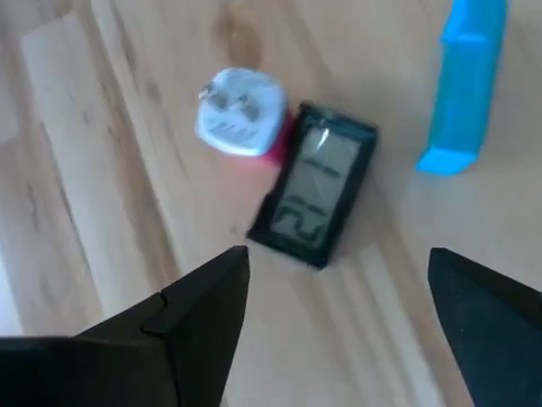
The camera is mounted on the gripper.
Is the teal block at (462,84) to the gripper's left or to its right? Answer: Right
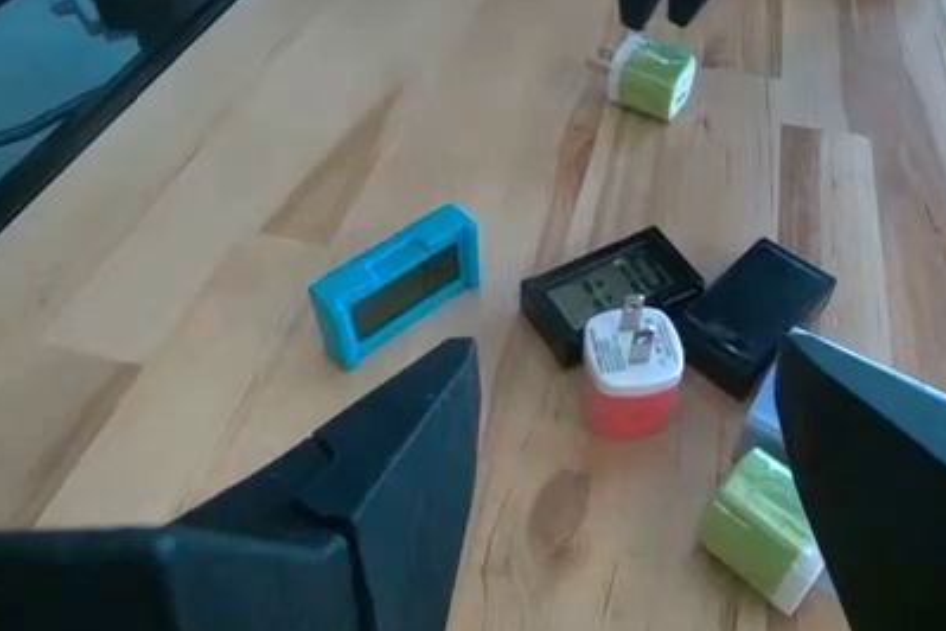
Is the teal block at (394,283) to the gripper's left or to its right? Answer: Left
